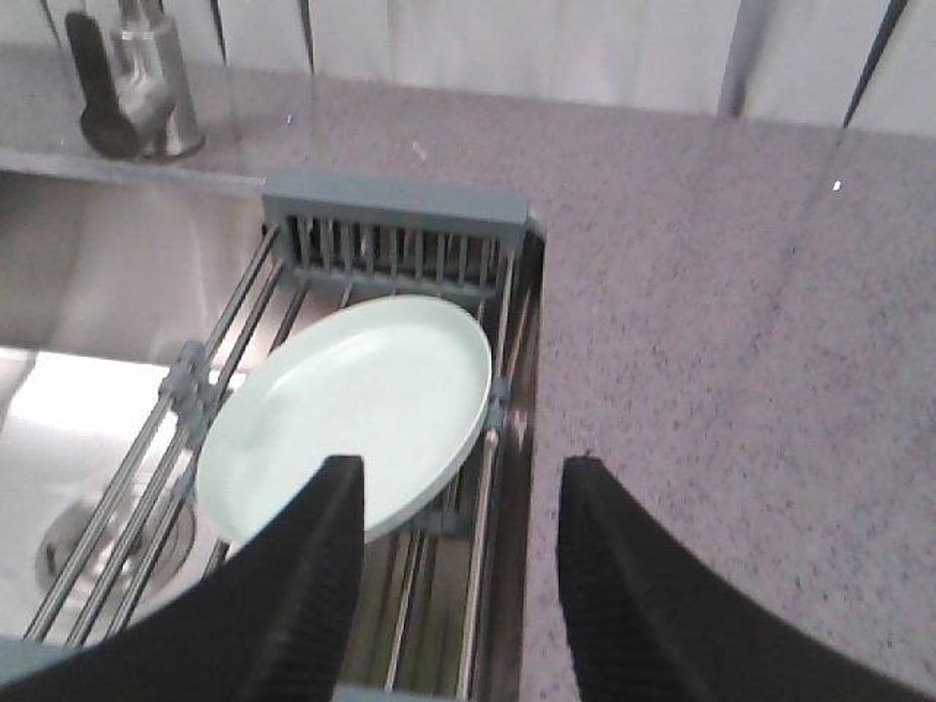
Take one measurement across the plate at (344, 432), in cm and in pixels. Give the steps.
Actual size ~ 18.0 cm
Edges: (220, 532), (479, 324)
Size in the image = sqrt((479 - 220)**2 + (532 - 324)**2) = 332 px
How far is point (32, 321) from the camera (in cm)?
62.6
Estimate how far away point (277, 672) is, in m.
0.064
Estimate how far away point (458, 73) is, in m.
0.647
